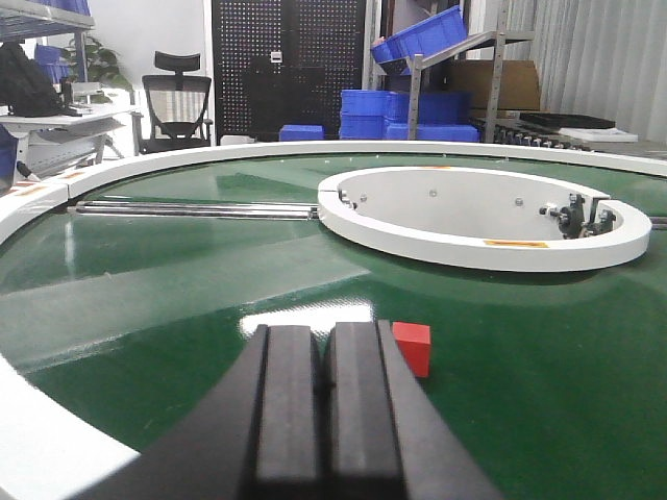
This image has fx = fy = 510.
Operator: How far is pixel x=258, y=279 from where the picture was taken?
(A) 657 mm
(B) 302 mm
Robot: (A)
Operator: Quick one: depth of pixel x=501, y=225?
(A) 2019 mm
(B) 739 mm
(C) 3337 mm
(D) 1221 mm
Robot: (D)
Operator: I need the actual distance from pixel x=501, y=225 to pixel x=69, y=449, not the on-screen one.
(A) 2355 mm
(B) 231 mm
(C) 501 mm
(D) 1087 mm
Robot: (D)
